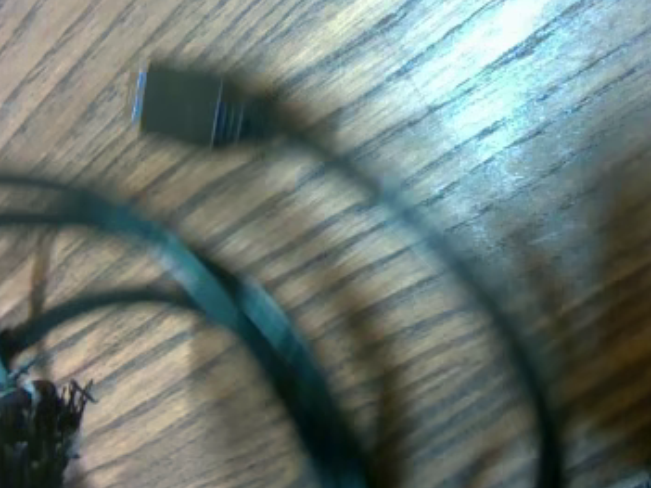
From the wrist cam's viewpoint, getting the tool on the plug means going up.
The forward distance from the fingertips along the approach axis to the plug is 5.0 centimeters.
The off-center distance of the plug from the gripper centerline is 3.9 centimeters left.
